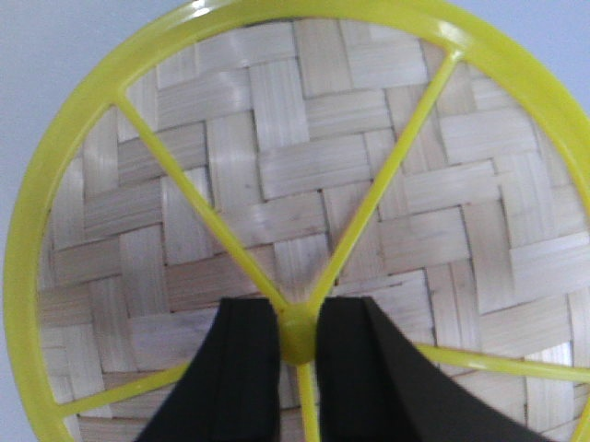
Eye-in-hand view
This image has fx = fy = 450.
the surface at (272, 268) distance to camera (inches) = 5
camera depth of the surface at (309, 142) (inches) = 6
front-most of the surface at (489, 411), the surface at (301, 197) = surface at (489, 411)
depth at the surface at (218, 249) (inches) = 5
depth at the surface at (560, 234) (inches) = 6
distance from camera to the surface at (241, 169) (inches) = 6
